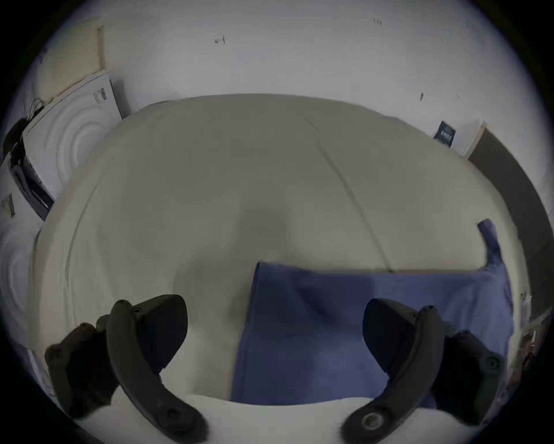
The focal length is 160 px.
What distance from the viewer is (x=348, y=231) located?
15.9cm

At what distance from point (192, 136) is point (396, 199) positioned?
0.372 metres

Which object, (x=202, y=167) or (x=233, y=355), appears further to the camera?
(x=202, y=167)

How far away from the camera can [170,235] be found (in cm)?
14.6

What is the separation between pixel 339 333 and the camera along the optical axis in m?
0.102

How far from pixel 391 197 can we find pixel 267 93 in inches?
27.38

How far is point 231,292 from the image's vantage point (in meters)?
0.121

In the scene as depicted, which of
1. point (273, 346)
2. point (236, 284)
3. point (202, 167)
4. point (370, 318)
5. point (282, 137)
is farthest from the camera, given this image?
point (282, 137)

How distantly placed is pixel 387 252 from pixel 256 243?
0.446 ft

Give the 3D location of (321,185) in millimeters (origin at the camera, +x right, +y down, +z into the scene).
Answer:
(54, -47, 196)

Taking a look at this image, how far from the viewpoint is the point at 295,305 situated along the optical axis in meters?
0.116

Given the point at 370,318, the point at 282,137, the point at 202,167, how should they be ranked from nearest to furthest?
the point at 370,318
the point at 202,167
the point at 282,137

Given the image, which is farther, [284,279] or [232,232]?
[232,232]

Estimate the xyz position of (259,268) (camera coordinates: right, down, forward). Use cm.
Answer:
(-1.5, 3.8, 13.3)

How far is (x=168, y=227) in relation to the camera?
0.151 metres

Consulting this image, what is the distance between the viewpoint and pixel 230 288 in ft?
0.404

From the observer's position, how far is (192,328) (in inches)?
3.99

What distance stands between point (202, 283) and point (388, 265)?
17.7 cm

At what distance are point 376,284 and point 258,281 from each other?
0.104 m

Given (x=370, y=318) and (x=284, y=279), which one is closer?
(x=370, y=318)

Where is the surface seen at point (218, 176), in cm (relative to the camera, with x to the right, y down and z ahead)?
(-7.5, -5.9, 19.7)

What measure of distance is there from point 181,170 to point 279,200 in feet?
0.502

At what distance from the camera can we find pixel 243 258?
0.456 ft
